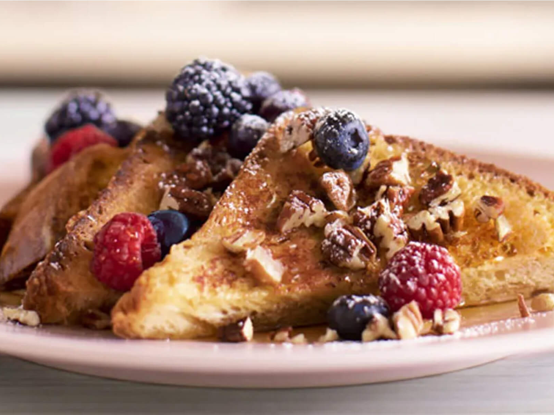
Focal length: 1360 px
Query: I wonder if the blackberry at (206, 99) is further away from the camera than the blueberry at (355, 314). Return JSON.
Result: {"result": true}
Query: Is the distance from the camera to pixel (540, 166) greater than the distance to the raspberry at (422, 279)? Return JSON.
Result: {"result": true}
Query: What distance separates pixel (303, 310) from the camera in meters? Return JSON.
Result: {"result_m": 0.325}
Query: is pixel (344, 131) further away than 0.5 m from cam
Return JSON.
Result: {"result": false}
